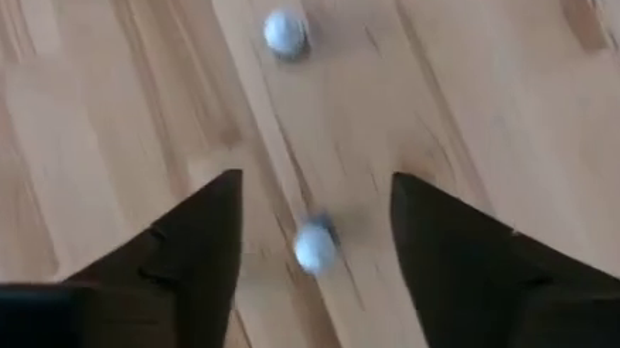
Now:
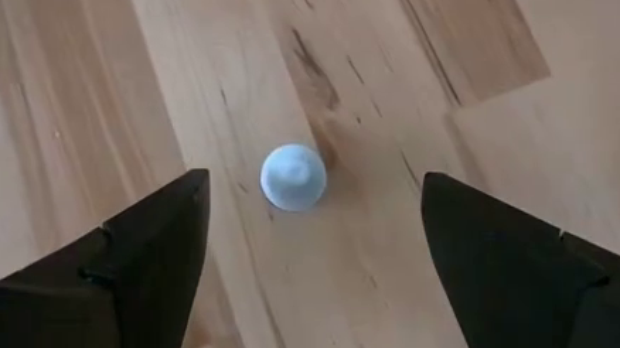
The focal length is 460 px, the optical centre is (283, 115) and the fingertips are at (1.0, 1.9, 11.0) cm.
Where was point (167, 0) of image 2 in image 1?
out of view
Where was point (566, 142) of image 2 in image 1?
[480, 12]
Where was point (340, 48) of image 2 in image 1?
out of view
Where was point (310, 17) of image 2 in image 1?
out of view
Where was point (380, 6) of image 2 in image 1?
out of view
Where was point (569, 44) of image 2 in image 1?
out of view
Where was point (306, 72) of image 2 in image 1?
out of view
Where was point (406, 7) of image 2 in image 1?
out of view
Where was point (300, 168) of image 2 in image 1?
[297, 36]
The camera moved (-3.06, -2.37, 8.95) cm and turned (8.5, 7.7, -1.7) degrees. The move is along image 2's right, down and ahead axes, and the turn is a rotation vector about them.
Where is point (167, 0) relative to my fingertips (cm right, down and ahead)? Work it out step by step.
In image 1: out of view, so can't triangulate
Depth by eye ≈ 16.5 cm
Right of the camera = (x − centre x) × depth / focal length = (167 − 283) × 16.5 / 460 = -4.2 cm
Down from the camera = (y − centre y) × depth / focal length = (0 − 115) × 16.5 / 460 = -4.1 cm
From the fingertips = (right, down, depth) − fingertips = (-4.2, -4.1, 16.5) − (1.0, 1.9, 11.0) = (-5.2, -6.0, 5.5) cm
Is that point where the fingertips would close? no
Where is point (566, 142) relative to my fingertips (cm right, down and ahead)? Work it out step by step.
In image 1: (480, 12)
Lens distortion: small
Corrected for the turn = (480, 12) rotated by (-8.5, -7.7, 1.7) degrees = (409, 90)
Disparity in x = 409 − 566 = -157 px
Pixels from centre = 409 − 283 = 126 px
Depth = (focal length × move right − pixels from centre × move ahead) / disparity = (460 × (-3.06) − 126 × 8.95) / (-157) = (-1407.6 − 1127.7) / (-157) = -2535.3 / (-157) = 16.1 cm
Right of the camera = (x − centre x) × depth / focal length = (566 − 283) × 16.1 / 460 = 9.9 cm
Down from the camera = (y − centre y) × depth / focal length = (142 − 115) × 16.1 / 460 = 0.9 cm
From the fingertips = (right, down, depth) − fingertips = (9.9, 0.9, 16.1) − (1.0, 1.9, 11.0) = (8.9, -1.0, 5.1) cm
Is that point where the fingertips would close? no
